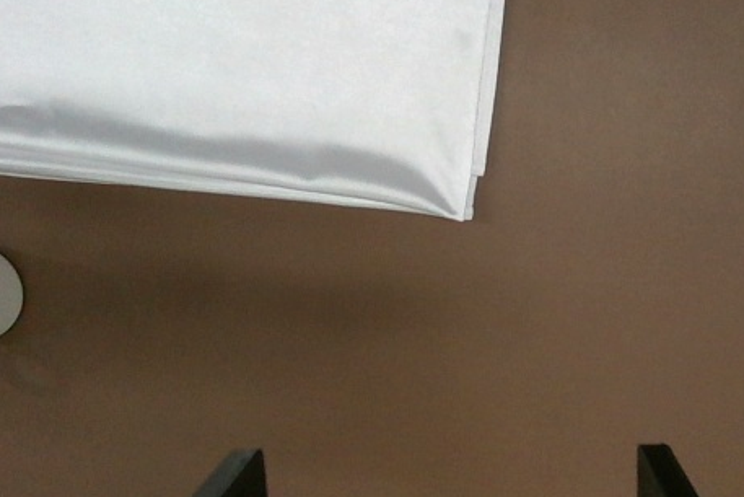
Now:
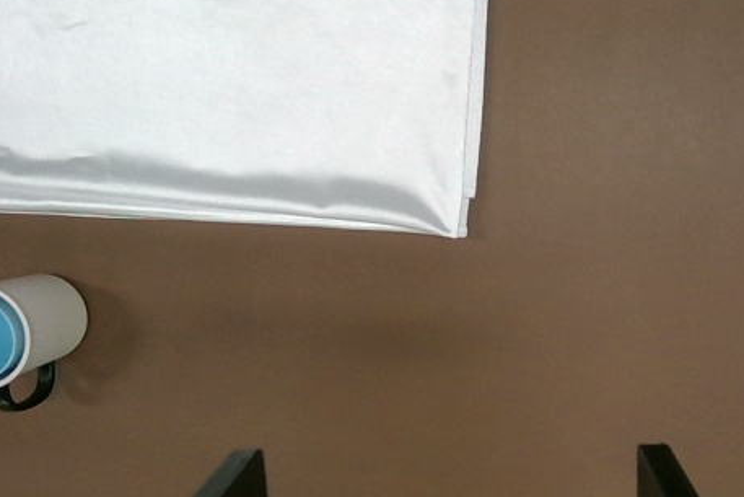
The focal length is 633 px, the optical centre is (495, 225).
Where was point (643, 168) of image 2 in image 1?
[671, 152]
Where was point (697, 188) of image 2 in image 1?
[727, 176]
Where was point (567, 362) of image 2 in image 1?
[575, 360]
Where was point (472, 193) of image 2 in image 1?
[482, 170]
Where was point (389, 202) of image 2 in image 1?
[387, 177]
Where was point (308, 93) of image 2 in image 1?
[296, 45]
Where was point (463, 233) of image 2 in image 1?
[469, 215]
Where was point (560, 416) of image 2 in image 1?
[565, 417]
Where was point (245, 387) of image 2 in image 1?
[211, 378]
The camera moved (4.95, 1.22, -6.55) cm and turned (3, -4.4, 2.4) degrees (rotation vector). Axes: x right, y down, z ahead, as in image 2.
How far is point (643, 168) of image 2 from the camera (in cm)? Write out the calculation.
In image 1: (671, 152)
Lens distortion: small
With the camera's turn undone = (671, 152) rotated by (-3, 4.4, -2.4) degrees = (721, 176)
Shift in x = 721 − 643 = 78 px
Pixels from centre = 721 − 495 = 226 px
Depth = (focal length × move right − pixels from centre × move ahead) ÷ shift = (633 × 4.95 − 226 × (-6.55)) ÷ 78 = (3133.35 − (-1480.3)) ÷ 78 = 4613.65 ÷ 78 = 59.1 cm
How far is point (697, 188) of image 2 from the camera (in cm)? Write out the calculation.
In image 1: (727, 176)
Lens distortion: small
With the camera's turn undone = (727, 176) rotated by (-3, 4.4, -2.4) degrees = (781, 197)
Shift in x = 781 − 697 = 84 px
Pixels from centre = 781 − 495 = 286 px
Depth = (focal length × move right − pixels from centre × move ahead) ÷ shift = (633 × 4.95 − 286 × (-6.55)) ÷ 84 = (3133.35 − (-1873.3)) ÷ 84 = 5006.65 ÷ 84 = 59.6 cm
